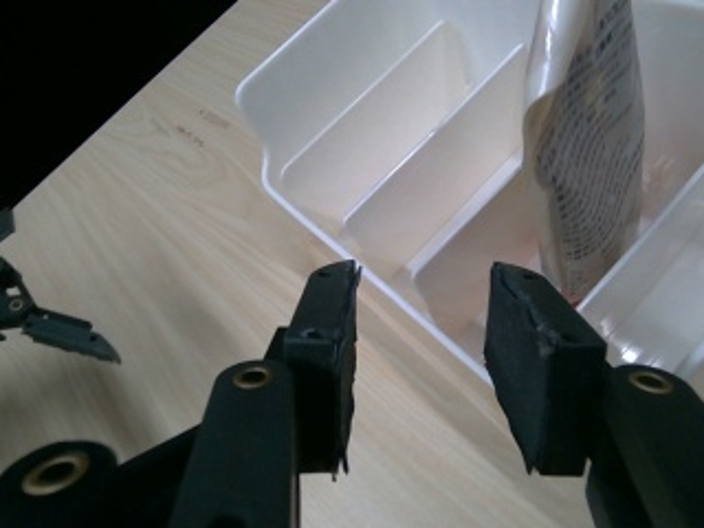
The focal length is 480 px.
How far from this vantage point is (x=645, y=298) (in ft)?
0.66

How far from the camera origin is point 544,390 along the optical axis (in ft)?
0.23

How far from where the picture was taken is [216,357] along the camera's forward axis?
0.938 ft

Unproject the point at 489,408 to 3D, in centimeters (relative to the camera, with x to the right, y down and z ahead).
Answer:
(6.1, 6.3, 20.8)

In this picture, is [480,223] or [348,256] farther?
[348,256]

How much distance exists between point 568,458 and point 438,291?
0.12m

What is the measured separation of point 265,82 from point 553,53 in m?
0.18

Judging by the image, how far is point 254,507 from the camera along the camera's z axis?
4.7cm

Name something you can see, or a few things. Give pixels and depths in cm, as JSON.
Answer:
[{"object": "pouch", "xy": [586, 130], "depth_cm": 13.2}, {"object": "tray", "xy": [350, 67], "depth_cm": 27.1}]

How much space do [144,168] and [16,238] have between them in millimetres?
143

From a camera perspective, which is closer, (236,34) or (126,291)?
(126,291)

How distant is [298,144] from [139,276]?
165 mm

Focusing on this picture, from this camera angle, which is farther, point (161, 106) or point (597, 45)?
point (161, 106)

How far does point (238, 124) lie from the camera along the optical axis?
0.40 metres

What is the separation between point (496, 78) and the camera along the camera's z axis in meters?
0.22

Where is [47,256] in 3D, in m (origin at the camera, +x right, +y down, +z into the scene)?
(-0.257, -0.007, 0.415)

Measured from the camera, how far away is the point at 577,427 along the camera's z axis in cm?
7.1

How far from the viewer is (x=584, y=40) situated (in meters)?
0.11
